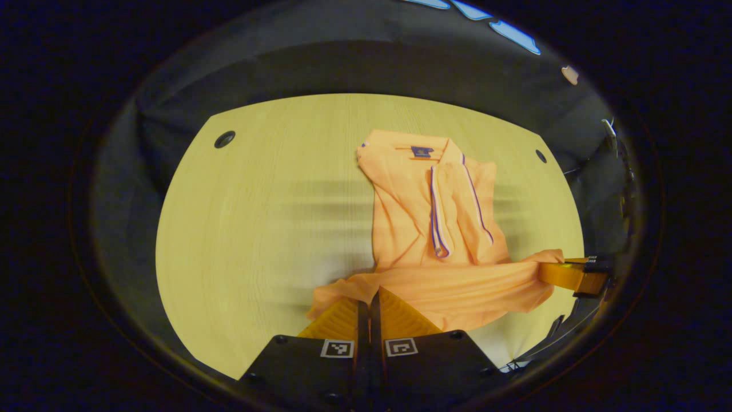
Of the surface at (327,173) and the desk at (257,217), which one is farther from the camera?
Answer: The surface at (327,173).
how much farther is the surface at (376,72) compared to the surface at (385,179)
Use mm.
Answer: 61 millimeters.
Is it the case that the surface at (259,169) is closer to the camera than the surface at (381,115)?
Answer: Yep.
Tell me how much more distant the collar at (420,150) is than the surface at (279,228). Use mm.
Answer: 76 millimeters.
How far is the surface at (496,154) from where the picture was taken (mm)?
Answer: 348 millimeters.
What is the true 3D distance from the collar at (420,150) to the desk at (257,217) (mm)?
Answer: 321 millimeters.
